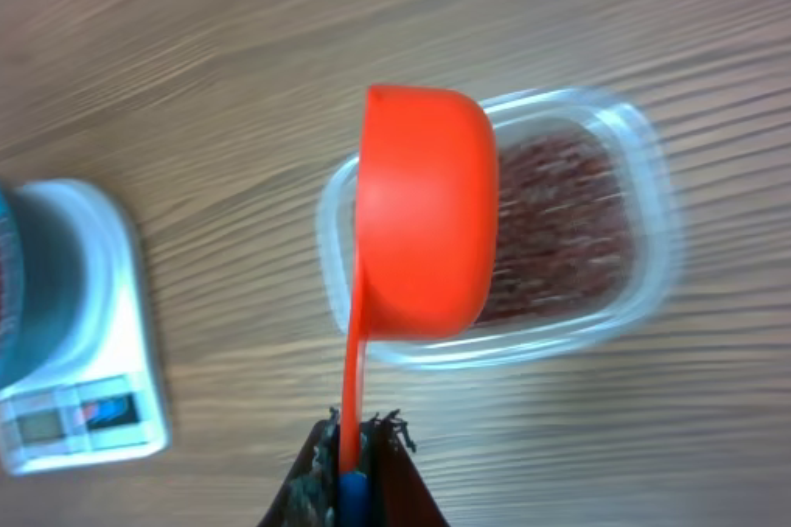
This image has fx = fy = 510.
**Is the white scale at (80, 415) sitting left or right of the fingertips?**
It's left for the white scale.

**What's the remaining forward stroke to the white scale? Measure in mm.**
229 mm or so.

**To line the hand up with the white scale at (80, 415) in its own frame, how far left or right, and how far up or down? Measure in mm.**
Shift 223 mm to the left and 196 mm down.

